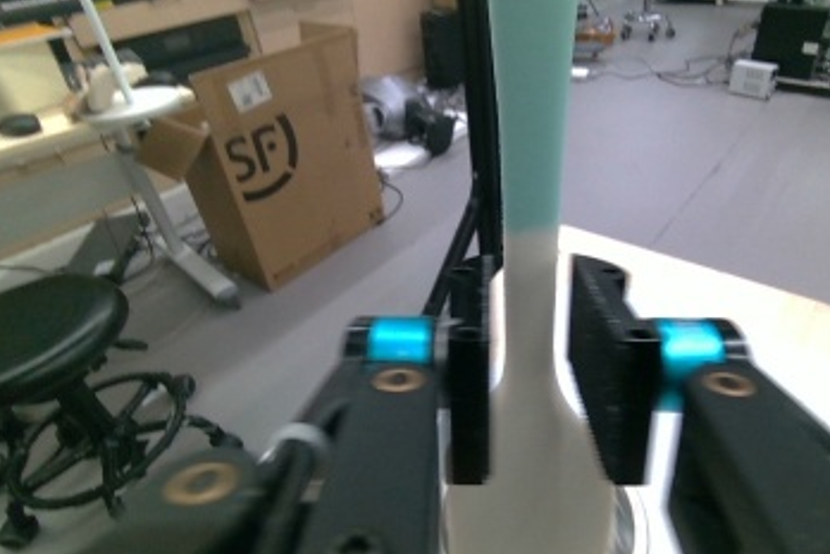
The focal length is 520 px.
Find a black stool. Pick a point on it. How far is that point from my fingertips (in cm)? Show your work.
Where the fingertips would meet: at (526, 311), depth: about 11.4 cm
Black stool: at (51, 321), depth: about 89.8 cm
Forward = object depth - fingertip depth = 89.8 - 11.4 = 78.4 cm
Right of the fingertips: about -76.4 cm
Down from the fingertips: about 6.9 cm
Total distance = sqrt(forward^2 + right^2 + down^2) = sqrt(78.4^2 + (-76.4)^2 + 6.9^2) = 109.7 cm
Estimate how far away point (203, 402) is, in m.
1.300
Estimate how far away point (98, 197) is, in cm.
158.7
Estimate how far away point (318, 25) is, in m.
1.645
